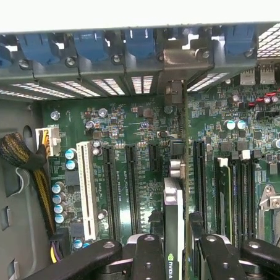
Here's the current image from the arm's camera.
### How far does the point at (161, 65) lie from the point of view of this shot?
About 11.4cm.

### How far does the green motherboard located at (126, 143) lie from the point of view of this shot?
About 22.6cm.

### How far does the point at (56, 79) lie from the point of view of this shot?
About 12.3cm.

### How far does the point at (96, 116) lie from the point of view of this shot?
About 22.5cm.

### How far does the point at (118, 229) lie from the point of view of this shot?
About 23.0cm.

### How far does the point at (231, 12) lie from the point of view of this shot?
About 6.9cm.

